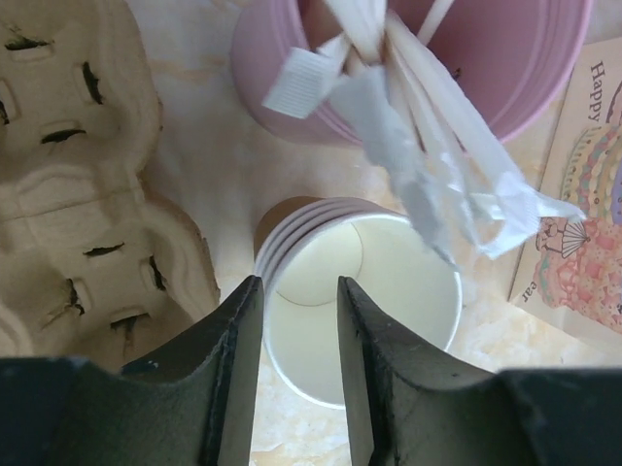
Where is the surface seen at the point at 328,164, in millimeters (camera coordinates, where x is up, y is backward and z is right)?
(47, -290, 12)

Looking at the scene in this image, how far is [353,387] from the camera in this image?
0.335 feet

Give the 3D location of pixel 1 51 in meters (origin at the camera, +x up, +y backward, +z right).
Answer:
(0.089, -0.199, -0.151)

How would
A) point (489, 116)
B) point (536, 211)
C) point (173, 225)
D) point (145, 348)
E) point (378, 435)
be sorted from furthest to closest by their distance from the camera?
point (145, 348), point (173, 225), point (489, 116), point (536, 211), point (378, 435)

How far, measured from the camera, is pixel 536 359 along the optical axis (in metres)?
0.385

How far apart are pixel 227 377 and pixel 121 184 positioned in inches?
5.67

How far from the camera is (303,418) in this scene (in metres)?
0.335

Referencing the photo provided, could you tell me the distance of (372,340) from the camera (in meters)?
0.090

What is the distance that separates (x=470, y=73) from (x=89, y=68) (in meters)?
0.184

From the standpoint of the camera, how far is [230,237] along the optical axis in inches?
11.19

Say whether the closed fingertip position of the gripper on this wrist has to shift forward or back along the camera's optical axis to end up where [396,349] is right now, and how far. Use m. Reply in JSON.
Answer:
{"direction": "back", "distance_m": 0.065}

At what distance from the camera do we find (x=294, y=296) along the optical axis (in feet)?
0.814

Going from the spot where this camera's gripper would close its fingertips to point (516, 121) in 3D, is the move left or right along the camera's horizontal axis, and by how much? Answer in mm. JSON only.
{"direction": "right", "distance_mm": 78}

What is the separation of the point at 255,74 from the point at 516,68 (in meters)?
0.121

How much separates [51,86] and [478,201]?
8.49 inches

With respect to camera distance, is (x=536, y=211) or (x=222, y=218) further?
(x=222, y=218)

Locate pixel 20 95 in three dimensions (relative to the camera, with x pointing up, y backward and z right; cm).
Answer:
(6.9, -20.5, -14.6)

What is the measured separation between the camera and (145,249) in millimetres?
238

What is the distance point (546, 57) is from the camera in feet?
0.511

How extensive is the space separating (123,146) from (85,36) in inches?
2.45

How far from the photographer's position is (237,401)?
89 millimetres

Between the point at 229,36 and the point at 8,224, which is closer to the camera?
the point at 8,224

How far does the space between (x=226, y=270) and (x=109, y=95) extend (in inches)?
5.33

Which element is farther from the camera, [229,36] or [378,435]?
[229,36]

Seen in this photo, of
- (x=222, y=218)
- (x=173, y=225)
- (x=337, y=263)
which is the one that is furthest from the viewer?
(x=222, y=218)

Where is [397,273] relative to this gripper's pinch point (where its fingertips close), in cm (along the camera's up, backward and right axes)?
(-0.1, -6.6, 4.8)

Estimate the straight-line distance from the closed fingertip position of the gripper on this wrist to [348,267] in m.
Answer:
0.110
